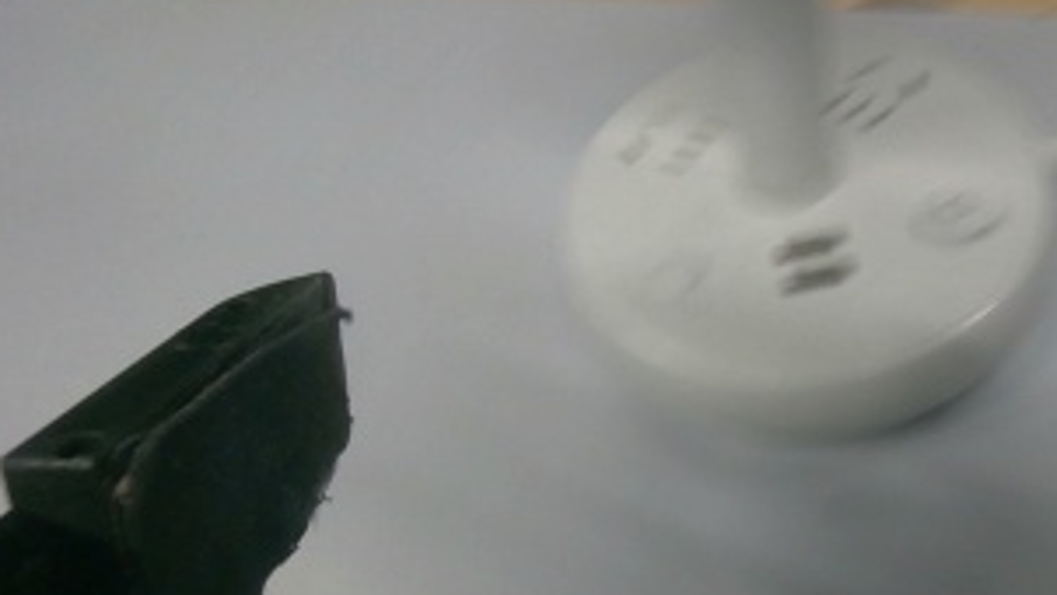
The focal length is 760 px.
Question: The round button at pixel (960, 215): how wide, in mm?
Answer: Roughly 18 millimetres.

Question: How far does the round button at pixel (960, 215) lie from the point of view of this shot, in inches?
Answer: Its depth is about 6.5 inches.

